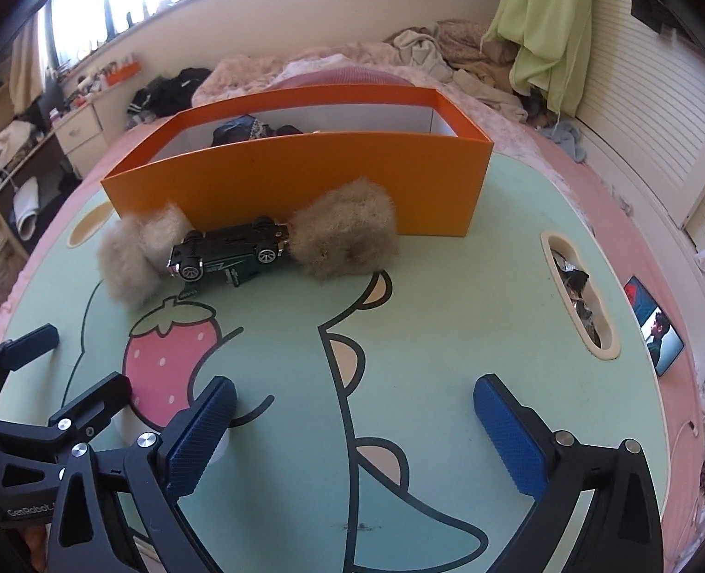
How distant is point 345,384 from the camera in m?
0.122

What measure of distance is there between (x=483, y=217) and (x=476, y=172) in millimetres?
63

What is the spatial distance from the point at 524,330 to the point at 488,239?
0.071 m

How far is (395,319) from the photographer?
0.468 ft

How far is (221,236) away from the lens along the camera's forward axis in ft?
0.488

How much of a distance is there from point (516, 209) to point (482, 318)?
123 millimetres

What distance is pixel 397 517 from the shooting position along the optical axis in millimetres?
85

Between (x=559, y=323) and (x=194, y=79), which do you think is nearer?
(x=559, y=323)

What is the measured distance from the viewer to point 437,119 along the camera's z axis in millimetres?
213

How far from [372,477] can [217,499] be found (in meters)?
0.068

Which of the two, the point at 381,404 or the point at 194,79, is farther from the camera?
the point at 194,79

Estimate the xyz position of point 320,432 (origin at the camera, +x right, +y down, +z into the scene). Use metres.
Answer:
(-0.014, 0.061, 0.108)

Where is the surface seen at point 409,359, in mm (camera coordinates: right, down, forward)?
(27, 34, 129)

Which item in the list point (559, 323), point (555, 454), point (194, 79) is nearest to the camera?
point (555, 454)

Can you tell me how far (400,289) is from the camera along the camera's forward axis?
154mm

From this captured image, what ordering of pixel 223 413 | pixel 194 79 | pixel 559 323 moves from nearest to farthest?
1. pixel 223 413
2. pixel 559 323
3. pixel 194 79

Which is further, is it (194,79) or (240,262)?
(194,79)

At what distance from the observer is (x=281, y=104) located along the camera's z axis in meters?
0.218

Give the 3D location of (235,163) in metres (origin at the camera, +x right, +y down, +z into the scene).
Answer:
(-0.062, -0.066, 0.133)

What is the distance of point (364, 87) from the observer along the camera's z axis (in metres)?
0.210

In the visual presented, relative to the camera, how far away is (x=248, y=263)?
0.491 ft

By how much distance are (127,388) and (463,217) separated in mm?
220

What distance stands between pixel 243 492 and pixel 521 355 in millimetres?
149
